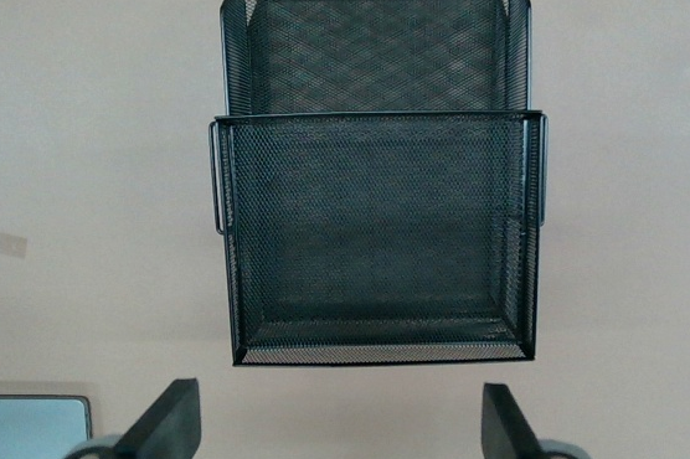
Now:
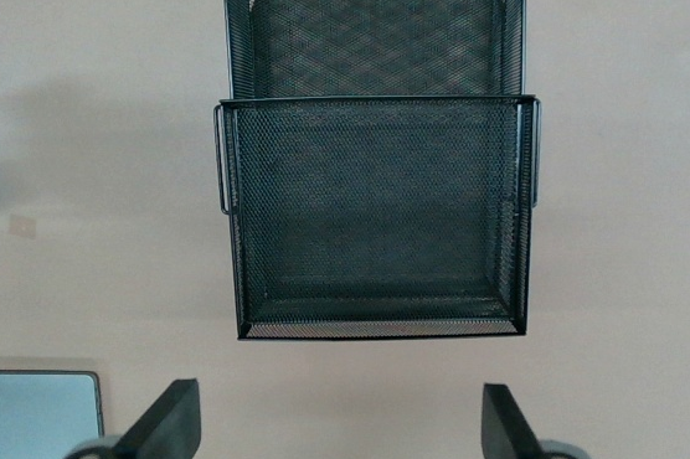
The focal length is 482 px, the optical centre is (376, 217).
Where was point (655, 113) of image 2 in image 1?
[663, 127]
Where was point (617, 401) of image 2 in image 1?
[628, 425]
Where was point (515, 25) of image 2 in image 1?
[520, 38]
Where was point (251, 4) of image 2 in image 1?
[248, 18]
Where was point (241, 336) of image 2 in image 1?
[236, 362]
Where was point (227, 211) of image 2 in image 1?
[222, 231]
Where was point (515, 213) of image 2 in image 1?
[522, 233]
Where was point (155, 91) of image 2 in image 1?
[150, 106]
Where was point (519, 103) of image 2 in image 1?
[525, 119]
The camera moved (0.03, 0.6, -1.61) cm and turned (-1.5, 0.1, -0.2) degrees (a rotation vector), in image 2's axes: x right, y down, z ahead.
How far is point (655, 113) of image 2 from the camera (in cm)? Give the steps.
In image 1: (663, 127)
Lens distortion: small
Without the rotation = (663, 127) rotated by (1.5, -0.1, 0.2) degrees = (664, 115)
Shift in x = 664 - 655 = 9 px, too small to triangulate
Depth by eye ≈ 53.0 cm
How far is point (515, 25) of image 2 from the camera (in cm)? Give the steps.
In image 1: (520, 38)
Lens distortion: small
Without the rotation = (520, 38) rotated by (1.5, -0.1, 0.2) degrees = (521, 24)
Shift in x = 521 - 515 = 6 px, too small to triangulate
Depth by eye ≈ 41.0 cm
